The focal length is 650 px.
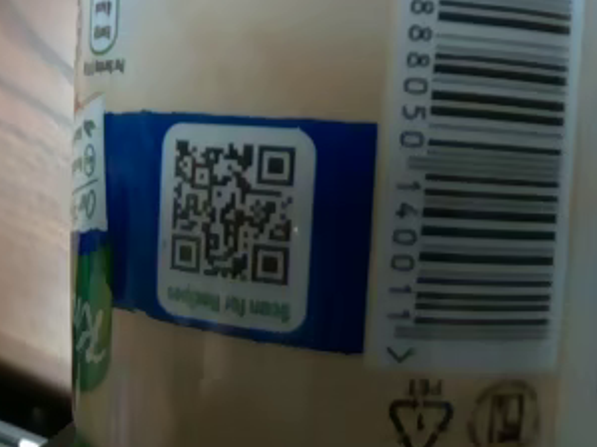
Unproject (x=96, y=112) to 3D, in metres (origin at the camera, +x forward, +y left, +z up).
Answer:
(0.070, 0.021, 0.012)

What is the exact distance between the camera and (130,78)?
66 mm

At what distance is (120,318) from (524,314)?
4.1cm

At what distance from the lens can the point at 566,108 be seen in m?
0.060

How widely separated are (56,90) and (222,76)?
0.162 m

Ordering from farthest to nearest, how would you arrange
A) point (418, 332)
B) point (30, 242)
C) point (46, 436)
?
point (46, 436)
point (30, 242)
point (418, 332)

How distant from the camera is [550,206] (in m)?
0.061

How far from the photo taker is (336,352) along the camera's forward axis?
0.061 m

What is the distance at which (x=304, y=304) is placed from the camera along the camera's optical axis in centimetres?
6.1

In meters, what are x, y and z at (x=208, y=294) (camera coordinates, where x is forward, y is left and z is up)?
(0.064, 0.009, -0.007)

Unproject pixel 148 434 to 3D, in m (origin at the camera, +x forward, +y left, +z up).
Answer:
(0.067, 0.015, -0.022)

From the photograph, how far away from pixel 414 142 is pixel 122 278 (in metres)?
0.033

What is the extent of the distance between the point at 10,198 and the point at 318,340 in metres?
0.197

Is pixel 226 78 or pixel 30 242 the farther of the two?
pixel 30 242

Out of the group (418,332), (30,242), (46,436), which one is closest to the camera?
(418,332)

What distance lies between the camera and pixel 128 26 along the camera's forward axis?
67mm

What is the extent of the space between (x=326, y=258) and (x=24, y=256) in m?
0.207

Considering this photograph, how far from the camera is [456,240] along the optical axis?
0.196 ft

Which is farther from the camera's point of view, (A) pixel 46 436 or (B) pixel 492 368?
(A) pixel 46 436

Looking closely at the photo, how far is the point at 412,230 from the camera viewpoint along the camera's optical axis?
2.35 inches

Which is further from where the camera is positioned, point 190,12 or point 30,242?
point 30,242

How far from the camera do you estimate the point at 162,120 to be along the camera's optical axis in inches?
2.53
